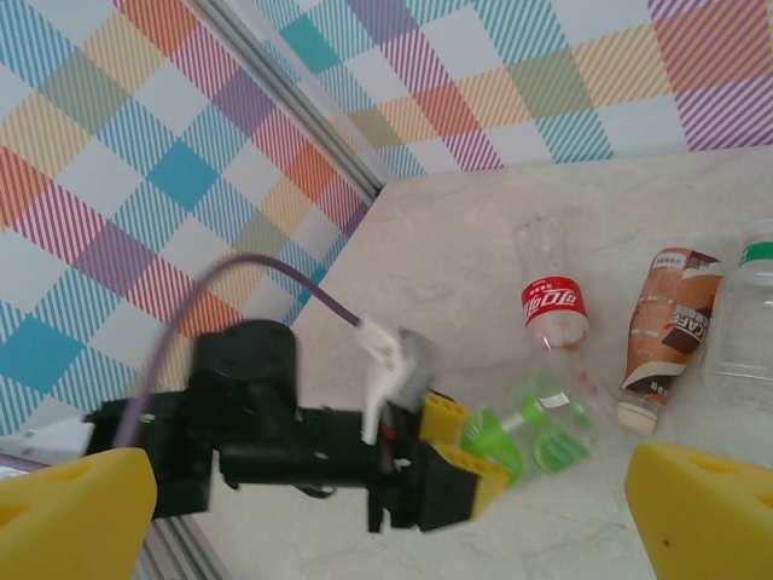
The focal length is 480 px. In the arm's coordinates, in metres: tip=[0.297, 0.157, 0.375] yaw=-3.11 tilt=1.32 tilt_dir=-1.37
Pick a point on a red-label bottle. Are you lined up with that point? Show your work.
Red-label bottle: at (553, 302)
Where the gripper would land if lowered vertically: below the picture
Gap right in the picture ≈ 0.000 m
Gap up in the picture ≈ 0.291 m
Picture right, in the arm's axes = (cos(yaw), sin(yaw)) = (cos(-3.11), sin(-3.11)) = (-1.000, -0.032)
Picture up, in the arm's axes = (-sin(yaw), cos(yaw)) = (0.032, -1.000)
Move = gap right × picture right + gap up × picture up = 0.000 × (-1.000, -0.032) + 0.291 × (0.032, -1.000) = (0.009, -0.291) m
Goal = tip + move = (0.297, 0.157) + (0.009, -0.291) = (0.306, -0.134) m
Distance to move = √(0.009² + (-0.291)²) = 0.291 m
Lined up (within 0.02 m)? 0.291 ≥ 0.02, so no
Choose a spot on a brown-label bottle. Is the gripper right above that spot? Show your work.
Brown-label bottle: at (672, 326)
Where the gripper would land if lowered vertically: below the picture
Gap right in the picture ≈ 0.082 m
Gap up in the picture ≈ 0.222 m
Picture right, in the arm's axes = (cos(yaw), sin(yaw)) = (cos(-3.11), sin(-3.11)) = (-1.000, -0.032)
Picture up, in the arm's axes = (-sin(yaw), cos(yaw)) = (0.032, -1.000)
Move = gap right × picture right + gap up × picture up = 0.082 × (-1.000, -0.032) + 0.222 × (0.032, -1.000) = (-0.075, -0.225) m
Goal = tip + move = (0.297, 0.157) + (-0.075, -0.225) = (0.222, -0.068) m
Distance to move = √((-0.075)² + (-0.225)²) = 0.237 m
Lined up (within 0.02 m)? 0.237 ≥ 0.02, so no
